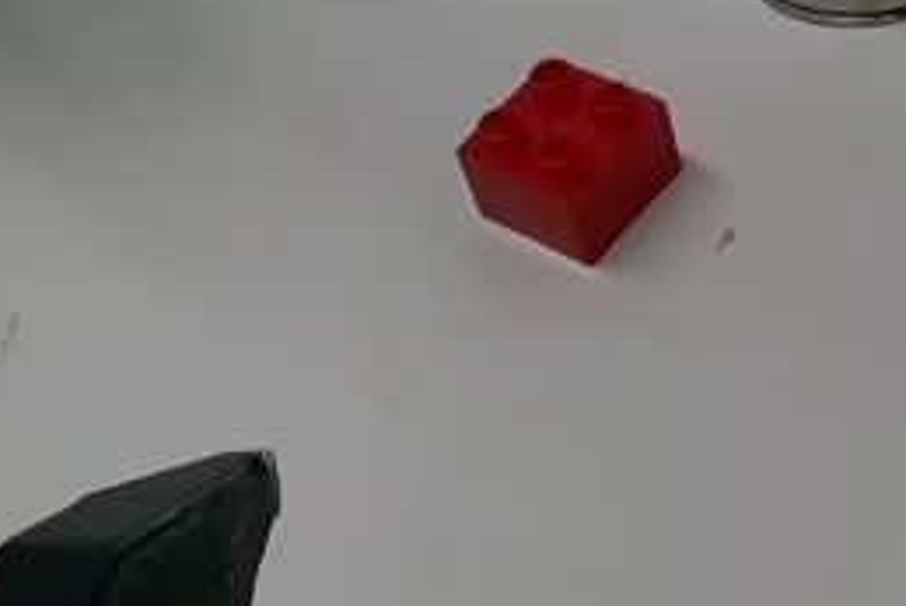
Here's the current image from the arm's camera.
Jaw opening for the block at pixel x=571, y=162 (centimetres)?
3.5 centimetres
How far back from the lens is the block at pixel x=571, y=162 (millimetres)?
264 millimetres
